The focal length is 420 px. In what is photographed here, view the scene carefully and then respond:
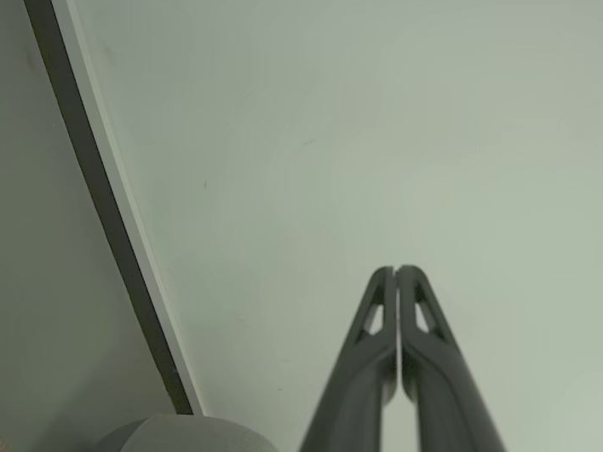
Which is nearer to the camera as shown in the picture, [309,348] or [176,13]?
[176,13]

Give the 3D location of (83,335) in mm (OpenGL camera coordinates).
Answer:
(-356, -184, -754)

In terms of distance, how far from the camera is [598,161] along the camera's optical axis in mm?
556

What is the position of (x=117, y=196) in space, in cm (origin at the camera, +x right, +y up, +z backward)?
(-29.5, 4.7, -75.0)

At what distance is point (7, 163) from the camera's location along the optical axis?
62.9cm

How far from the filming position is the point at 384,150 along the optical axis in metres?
0.624

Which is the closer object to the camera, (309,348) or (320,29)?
(320,29)

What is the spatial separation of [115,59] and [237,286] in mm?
405

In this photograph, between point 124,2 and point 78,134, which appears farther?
point 78,134

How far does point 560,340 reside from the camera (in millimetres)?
709

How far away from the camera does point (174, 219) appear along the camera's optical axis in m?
0.762

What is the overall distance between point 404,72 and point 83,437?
0.777 m

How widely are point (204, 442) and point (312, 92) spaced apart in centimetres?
56.4

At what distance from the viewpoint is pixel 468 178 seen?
2.014 feet

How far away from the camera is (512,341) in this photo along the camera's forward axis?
2.409ft

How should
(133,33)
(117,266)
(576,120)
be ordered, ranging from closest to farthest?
(576,120), (133,33), (117,266)

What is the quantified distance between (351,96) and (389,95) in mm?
55

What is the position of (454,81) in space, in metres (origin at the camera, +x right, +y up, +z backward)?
(0.212, 0.203, -0.558)

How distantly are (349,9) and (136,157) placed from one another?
0.401m

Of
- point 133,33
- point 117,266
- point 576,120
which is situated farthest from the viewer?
point 117,266

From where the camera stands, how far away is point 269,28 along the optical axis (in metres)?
0.585

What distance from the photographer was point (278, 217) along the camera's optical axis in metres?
0.716

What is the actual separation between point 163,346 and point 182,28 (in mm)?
604
